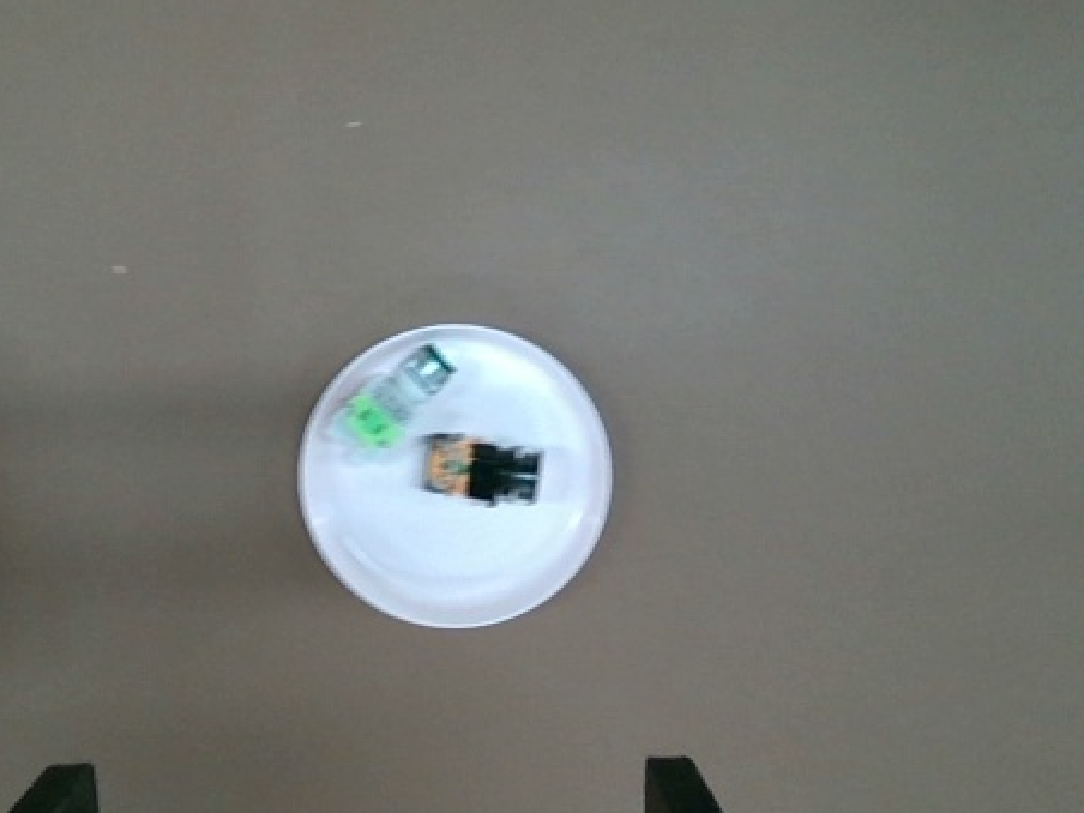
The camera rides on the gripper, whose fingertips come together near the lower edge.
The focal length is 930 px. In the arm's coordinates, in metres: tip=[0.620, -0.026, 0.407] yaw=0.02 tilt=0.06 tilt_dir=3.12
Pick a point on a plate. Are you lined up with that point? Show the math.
Plate: pixel (440, 562)
Where the gripper would land: (446, 467)
Offset right in the image ~ -0.005 m
Offset up in the image ~ -0.062 m
Image right, in the arm's axes = (cos(yaw), sin(yaw)) = (cos(0.02), sin(0.02)) = (1.000, 0.020)
Image up, in the arm's axes = (-sin(yaw), cos(yaw)) = (-0.020, 1.000)
Move = offset right * image right + offset up * image up = -0.005 * (1.000, 0.020) + (-0.062) * (-0.020, 1.000) = (-0.004, -0.062) m
New position = tip + move = (0.620, -0.026) + (-0.004, -0.062) = (0.616, -0.088) m
Distance to move = sqrt((-0.004)**2 + (-0.062)**2) = 0.062 m
Lined up (within 0.02 m)? 0.062 >= 0.02, so no
